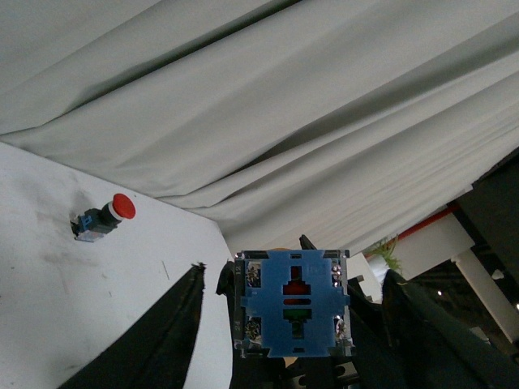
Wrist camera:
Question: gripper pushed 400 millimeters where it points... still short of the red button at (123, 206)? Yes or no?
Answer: No

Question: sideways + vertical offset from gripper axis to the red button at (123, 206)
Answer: Left 185 millimeters and down 148 millimeters

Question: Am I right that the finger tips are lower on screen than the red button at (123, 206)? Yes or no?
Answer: Yes

